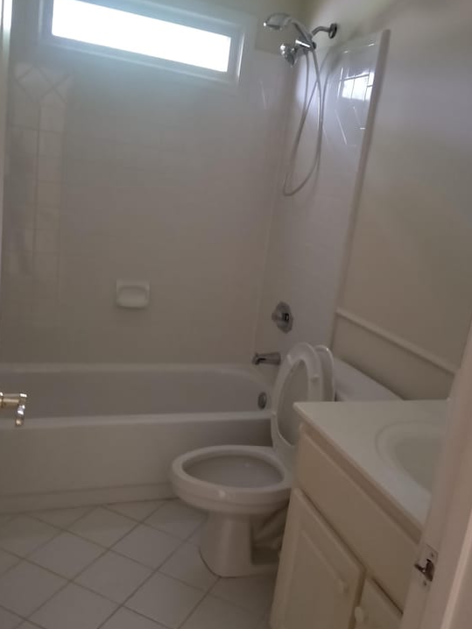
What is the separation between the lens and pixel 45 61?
8.53 ft

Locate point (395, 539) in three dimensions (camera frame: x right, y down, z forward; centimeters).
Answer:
(33, 47, 114)

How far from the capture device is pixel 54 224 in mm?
2779

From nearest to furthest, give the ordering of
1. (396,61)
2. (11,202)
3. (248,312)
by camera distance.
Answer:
(396,61) < (11,202) < (248,312)

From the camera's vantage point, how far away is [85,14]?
2.64 meters

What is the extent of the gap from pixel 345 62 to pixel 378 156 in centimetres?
55

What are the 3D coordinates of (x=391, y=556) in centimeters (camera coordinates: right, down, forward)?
(33, 51, 115)

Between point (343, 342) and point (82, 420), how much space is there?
114 centimetres

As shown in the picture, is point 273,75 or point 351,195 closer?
point 351,195

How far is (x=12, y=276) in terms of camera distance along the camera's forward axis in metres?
2.77

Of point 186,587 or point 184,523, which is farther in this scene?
point 184,523

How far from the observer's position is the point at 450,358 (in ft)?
5.90

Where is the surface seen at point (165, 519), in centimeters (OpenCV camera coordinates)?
(-30, 87, 236)

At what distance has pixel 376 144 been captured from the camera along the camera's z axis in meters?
2.23

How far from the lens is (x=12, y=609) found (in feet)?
5.86

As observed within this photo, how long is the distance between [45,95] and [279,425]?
185 cm

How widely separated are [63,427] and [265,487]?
0.86 meters

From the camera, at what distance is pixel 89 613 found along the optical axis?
181 centimetres

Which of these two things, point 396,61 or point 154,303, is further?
point 154,303

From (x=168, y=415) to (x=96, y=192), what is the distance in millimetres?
1181

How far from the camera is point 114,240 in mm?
2891

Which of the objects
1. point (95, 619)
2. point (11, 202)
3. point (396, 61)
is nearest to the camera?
point (95, 619)

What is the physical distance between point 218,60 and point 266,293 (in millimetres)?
1257
